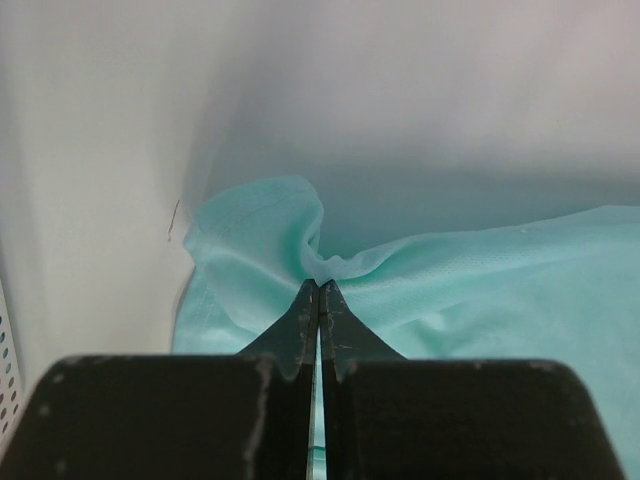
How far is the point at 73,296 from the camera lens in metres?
0.228

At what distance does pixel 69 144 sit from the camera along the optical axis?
0.192 m

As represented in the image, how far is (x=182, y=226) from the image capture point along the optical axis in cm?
20.9

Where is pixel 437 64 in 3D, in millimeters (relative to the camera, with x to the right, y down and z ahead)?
(53, -78, 176)

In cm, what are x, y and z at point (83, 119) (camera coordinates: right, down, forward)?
(-11.3, -5.7, 18.7)

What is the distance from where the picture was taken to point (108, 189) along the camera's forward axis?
20.2 centimetres

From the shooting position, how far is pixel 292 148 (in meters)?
0.192

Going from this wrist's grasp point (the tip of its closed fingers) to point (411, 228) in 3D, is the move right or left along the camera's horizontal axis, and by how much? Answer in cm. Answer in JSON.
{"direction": "right", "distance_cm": 5.1}

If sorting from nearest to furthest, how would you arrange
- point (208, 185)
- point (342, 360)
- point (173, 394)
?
point (173, 394) → point (342, 360) → point (208, 185)

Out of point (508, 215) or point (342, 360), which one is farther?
point (508, 215)

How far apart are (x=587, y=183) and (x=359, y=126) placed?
0.121 metres

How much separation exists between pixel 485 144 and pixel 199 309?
0.176 meters

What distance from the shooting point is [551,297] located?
0.214 metres

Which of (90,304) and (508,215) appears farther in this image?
(90,304)

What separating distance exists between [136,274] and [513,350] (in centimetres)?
22.1

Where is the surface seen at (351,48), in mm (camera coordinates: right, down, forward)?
(14, -84, 174)

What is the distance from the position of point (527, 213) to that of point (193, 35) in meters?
0.185

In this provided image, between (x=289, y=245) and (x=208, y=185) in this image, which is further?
(x=208, y=185)

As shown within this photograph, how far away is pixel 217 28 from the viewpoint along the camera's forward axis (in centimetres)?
17.1

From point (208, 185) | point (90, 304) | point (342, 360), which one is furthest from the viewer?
point (90, 304)

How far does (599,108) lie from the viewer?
0.602ft

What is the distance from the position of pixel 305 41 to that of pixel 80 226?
0.496 ft

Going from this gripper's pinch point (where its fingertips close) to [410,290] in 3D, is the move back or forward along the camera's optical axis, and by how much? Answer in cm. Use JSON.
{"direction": "forward", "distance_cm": 4.3}

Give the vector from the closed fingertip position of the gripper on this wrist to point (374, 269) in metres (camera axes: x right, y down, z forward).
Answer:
(0.028, -0.003, 0.038)

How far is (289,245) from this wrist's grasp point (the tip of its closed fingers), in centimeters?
3.4

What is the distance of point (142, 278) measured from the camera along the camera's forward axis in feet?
0.729

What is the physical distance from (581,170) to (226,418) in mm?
221
